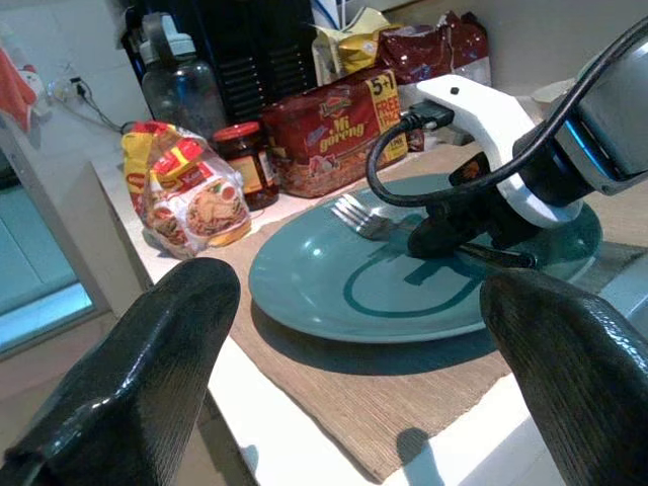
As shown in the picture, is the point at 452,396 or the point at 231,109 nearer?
the point at 452,396

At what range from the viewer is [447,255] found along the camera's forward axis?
0.950 ft

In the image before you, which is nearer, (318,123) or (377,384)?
(377,384)

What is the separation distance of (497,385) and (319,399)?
0.286ft

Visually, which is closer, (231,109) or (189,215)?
(189,215)

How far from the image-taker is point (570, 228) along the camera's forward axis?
24.6 cm

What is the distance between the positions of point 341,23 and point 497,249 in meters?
0.619

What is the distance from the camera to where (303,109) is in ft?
1.545

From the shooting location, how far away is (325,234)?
353mm

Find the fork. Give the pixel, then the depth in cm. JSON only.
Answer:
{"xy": [354, 215], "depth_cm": 35.7}

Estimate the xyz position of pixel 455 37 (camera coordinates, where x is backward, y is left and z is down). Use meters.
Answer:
(-0.548, -0.170, -0.274)

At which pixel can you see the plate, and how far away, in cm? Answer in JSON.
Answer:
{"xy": [334, 294], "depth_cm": 28.6}

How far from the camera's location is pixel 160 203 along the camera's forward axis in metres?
0.399

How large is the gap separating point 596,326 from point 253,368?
212 mm

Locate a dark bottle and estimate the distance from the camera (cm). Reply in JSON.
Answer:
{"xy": [183, 85], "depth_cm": 50.3}

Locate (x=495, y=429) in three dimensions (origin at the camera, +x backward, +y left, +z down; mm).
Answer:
(-171, -70, 79)

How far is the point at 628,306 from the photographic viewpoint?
21.4 centimetres

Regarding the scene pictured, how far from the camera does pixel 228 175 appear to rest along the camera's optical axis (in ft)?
1.444

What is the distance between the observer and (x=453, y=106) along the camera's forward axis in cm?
22.9

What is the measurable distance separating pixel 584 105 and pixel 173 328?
195mm
